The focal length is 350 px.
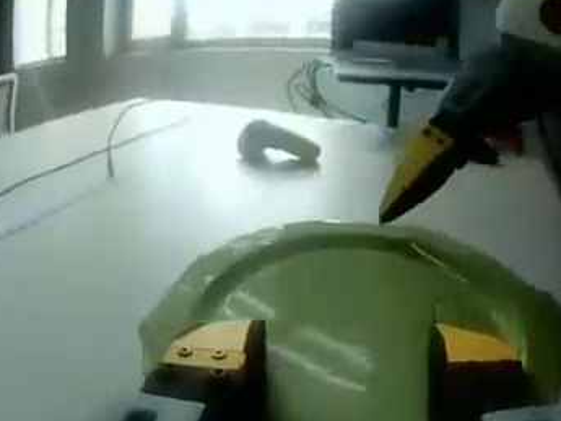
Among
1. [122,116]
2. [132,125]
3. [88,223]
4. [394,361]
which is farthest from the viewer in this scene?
[122,116]

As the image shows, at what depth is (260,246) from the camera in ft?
0.543

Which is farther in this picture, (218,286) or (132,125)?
(132,125)

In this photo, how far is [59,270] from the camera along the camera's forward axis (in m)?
0.264

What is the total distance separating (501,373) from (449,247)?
97 mm

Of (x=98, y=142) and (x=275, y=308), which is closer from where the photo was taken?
(x=275, y=308)

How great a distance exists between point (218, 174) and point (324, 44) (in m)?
0.974

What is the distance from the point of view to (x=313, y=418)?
0.315 ft

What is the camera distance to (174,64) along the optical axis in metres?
1.557

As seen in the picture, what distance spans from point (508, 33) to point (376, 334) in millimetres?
173

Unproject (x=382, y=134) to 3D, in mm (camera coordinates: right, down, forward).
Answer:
(203, -152, 655)

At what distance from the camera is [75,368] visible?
17.7 centimetres

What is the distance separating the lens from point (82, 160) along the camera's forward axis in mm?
526

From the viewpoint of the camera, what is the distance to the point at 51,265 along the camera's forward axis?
10.57 inches

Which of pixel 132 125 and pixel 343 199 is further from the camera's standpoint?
pixel 132 125

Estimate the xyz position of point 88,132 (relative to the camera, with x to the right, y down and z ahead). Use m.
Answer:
(-0.449, -0.163, 0.692)

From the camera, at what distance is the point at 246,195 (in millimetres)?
405

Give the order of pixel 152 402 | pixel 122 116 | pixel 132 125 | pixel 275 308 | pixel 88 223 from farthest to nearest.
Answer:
pixel 122 116, pixel 132 125, pixel 88 223, pixel 275 308, pixel 152 402

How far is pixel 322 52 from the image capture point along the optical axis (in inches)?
47.13

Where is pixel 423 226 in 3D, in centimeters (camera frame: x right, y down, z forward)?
(14.4, 1.8, 32.8)

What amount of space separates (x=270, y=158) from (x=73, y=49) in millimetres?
2299

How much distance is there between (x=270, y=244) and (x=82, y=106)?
249.2cm

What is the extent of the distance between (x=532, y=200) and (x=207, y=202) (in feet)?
1.363
